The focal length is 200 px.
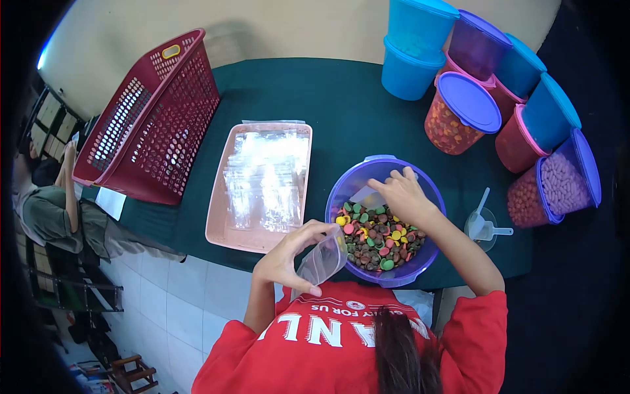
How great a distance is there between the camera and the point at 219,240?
0.437 meters

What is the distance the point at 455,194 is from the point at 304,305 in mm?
497

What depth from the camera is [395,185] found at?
30.9 centimetres

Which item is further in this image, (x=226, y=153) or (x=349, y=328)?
(x=226, y=153)

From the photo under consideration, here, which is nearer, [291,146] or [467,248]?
[467,248]

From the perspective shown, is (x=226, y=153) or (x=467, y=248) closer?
(x=467, y=248)

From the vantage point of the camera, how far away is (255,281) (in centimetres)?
27.1

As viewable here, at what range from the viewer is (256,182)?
0.463m

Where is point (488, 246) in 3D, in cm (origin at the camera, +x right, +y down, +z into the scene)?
(46.3, 15.4, 39.5)

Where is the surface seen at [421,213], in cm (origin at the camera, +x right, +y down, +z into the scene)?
(15.0, 3.3, 27.1)

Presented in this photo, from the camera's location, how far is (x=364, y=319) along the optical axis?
221mm

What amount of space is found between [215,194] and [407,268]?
45.9cm

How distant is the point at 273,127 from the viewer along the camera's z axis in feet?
1.683

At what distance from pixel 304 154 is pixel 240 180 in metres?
0.167

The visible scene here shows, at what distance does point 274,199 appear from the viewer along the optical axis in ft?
1.542

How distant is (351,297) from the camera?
294 millimetres

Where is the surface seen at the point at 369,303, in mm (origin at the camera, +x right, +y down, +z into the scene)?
(77, 177, 275)

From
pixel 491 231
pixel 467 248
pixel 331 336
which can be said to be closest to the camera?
pixel 331 336

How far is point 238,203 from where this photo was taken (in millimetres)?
468

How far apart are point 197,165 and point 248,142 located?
0.687 feet

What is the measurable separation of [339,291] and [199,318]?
1.429m

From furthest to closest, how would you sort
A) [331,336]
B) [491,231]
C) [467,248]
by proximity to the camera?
[491,231], [467,248], [331,336]

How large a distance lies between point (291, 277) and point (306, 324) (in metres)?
0.067
